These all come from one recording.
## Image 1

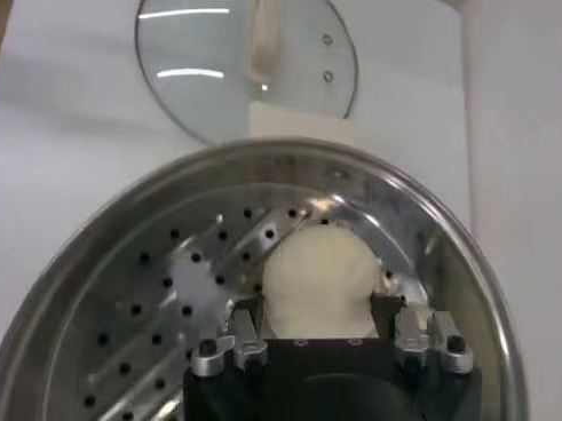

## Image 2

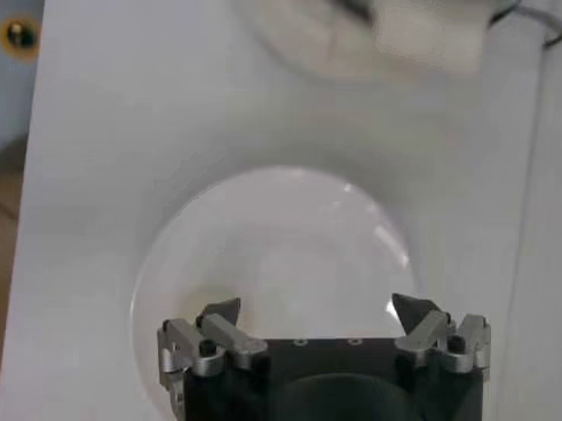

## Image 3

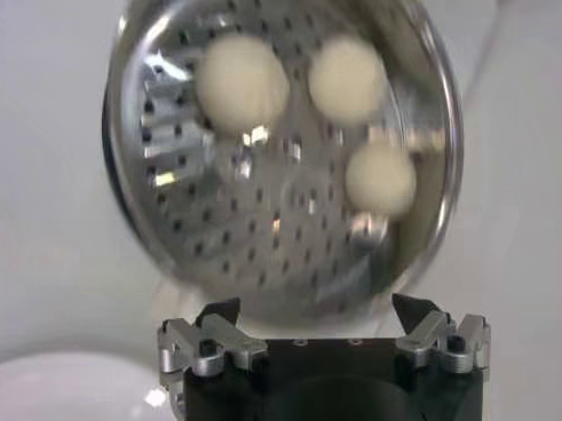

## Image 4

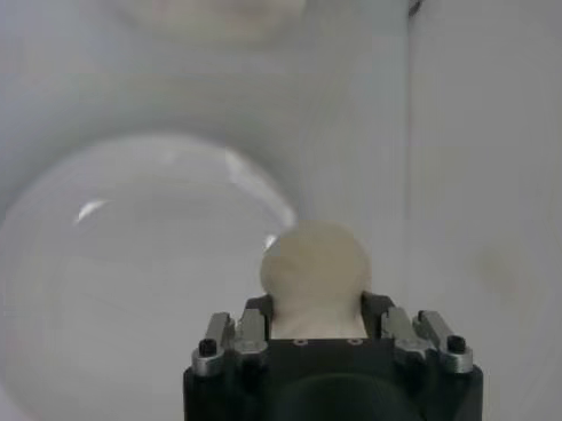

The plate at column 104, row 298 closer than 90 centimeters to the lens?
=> Yep.
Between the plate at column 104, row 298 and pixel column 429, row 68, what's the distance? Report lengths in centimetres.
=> Approx. 48.9 centimeters.
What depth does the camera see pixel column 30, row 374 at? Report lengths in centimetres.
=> Approx. 34.9 centimeters.
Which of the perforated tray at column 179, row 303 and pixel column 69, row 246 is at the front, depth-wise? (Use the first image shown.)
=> Pixel column 69, row 246.
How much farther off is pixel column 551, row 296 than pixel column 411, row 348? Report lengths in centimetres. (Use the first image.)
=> Approx. 26.4 centimeters.
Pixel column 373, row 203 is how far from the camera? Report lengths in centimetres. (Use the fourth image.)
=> Approx. 51.2 centimeters.
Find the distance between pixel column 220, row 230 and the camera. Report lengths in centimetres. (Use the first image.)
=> Approx. 27.8 centimeters.
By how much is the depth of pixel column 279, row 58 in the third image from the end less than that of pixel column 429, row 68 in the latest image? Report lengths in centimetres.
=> 9.5 centimeters.
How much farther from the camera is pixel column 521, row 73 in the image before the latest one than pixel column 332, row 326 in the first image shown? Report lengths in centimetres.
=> 36.2 centimeters.
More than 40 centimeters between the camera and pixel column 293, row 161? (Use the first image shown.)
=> Nope.
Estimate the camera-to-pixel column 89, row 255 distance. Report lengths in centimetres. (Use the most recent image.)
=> Approx. 37.3 centimeters.
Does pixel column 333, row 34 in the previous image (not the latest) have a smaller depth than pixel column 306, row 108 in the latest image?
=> Yep.
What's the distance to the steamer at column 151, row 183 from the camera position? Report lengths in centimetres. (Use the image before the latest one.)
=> Approx. 29.1 centimeters.
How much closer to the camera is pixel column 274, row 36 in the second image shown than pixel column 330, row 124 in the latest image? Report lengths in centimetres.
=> 12.2 centimeters.
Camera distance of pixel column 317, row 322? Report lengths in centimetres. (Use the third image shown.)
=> Approx. 29.9 centimeters.
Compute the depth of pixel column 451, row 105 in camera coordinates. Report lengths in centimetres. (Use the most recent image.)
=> Approx. 47.2 centimeters.
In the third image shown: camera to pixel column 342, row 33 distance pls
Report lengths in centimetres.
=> Approx. 37.0 centimeters.
